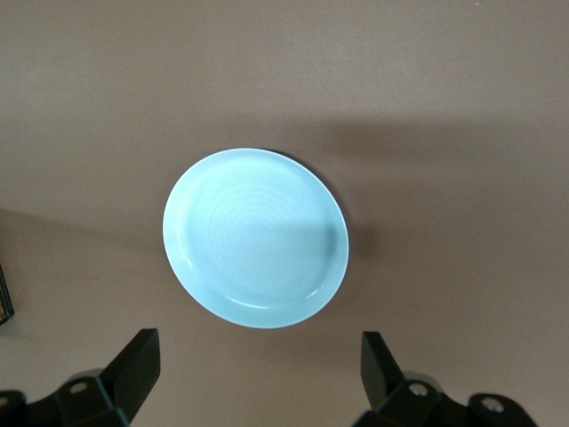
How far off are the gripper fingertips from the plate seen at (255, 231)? It's 0.185 meters.
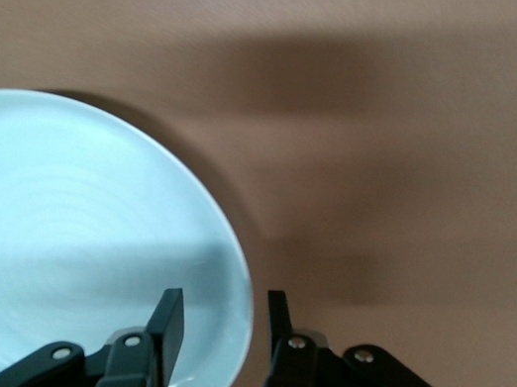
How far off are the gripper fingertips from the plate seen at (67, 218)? It's 0.085 meters.
